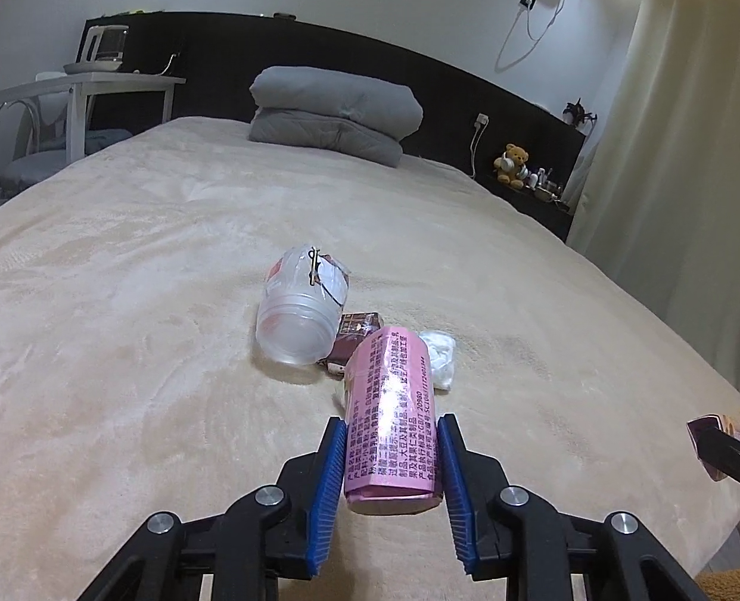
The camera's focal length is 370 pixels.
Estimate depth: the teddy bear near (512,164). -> 1.927 metres
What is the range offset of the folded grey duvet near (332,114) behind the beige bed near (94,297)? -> 1.038 metres
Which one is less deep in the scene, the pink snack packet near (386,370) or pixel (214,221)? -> The pink snack packet near (386,370)
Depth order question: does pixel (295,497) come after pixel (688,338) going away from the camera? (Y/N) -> N
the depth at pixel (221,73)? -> 1.463 metres
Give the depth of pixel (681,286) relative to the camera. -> 1.105 metres
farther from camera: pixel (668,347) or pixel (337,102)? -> Pixel (337,102)
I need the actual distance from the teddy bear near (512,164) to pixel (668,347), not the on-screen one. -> 1.652 metres
